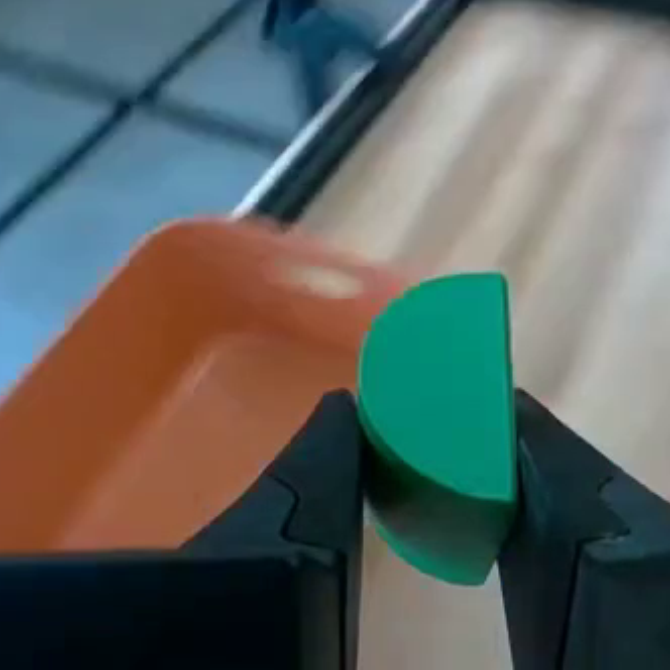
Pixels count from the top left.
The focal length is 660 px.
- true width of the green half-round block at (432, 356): 2cm
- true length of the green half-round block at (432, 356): 5cm
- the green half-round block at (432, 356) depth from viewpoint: 10cm
